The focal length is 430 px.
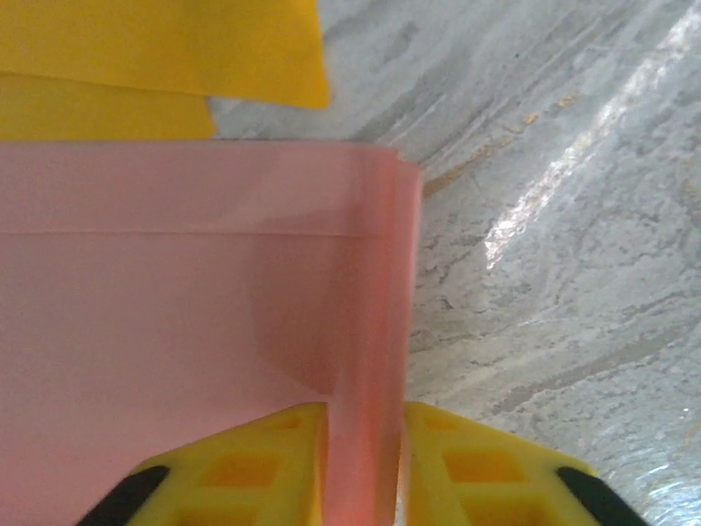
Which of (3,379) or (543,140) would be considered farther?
(3,379)

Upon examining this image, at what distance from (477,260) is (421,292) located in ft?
0.04

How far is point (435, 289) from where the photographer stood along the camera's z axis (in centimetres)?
8.6

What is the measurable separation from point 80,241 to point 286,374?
49mm

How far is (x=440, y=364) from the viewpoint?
9.5cm

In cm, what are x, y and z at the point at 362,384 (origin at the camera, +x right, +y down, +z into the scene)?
(0.1, 2.6, 9.2)

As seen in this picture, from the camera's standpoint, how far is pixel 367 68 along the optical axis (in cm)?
6.6

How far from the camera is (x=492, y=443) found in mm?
71

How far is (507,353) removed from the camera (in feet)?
0.30

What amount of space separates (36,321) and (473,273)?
0.09m

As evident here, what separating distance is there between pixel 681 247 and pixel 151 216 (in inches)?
3.88

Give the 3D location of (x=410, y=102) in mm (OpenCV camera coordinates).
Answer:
(9, -26, 69)

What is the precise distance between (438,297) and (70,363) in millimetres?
81

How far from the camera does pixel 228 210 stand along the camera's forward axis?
7.9cm

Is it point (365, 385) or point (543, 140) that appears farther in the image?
point (365, 385)

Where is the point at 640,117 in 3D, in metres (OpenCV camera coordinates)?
(0.046, -0.023, 0.068)

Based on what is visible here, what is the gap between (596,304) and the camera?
8.6 centimetres

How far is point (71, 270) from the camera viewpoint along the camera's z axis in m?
0.08

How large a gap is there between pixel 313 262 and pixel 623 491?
0.349 ft

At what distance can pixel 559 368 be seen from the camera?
9.4cm
